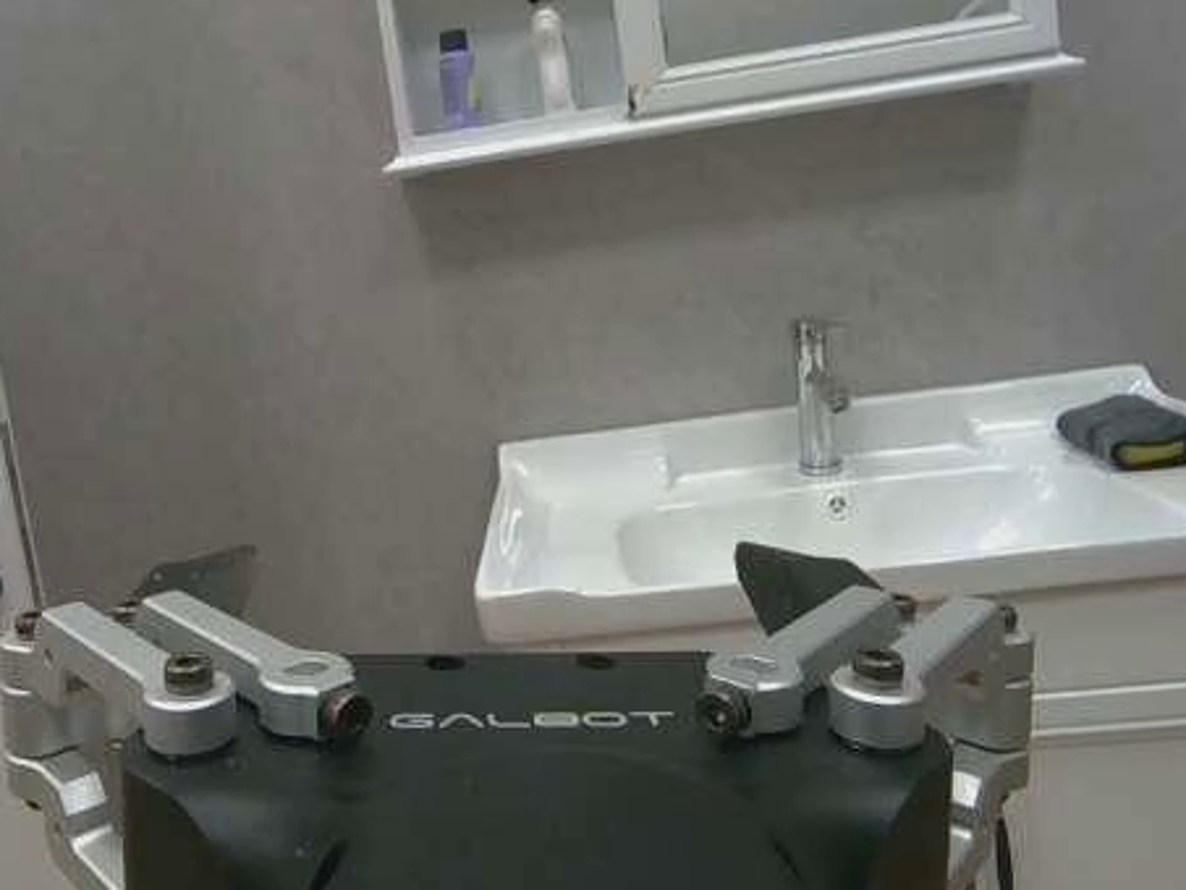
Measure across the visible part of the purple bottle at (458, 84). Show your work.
True size ≈ 11.5 cm
Edge pixels: (453, 29), (462, 126)
Size in pixels = sqrt((462 - 453)^2 + (126 - 29)^2) = 97 px
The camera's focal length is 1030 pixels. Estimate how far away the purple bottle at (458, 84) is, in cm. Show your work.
Depth = focal length * true size / size in pixels = 1030 * 11.5 / 97 = 122.1 cm
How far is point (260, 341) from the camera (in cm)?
138.6
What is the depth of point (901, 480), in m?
1.195
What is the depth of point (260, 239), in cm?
136.8
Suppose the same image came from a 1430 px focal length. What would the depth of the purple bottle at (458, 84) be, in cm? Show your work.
Depth = focal length * true size / size in pixels = 1430 * 11.5 / 97 = 169.5 cm
